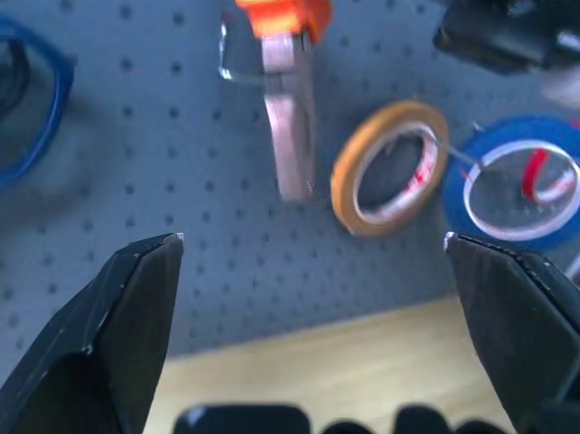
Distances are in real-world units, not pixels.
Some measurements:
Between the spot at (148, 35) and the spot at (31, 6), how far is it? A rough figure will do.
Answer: 57 mm
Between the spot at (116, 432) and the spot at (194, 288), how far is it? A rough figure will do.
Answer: 241 mm
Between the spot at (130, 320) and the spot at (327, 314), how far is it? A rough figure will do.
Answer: 340 mm
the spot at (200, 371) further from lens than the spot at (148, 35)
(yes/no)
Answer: Yes
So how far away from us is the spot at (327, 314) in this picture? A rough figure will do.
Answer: 395 mm
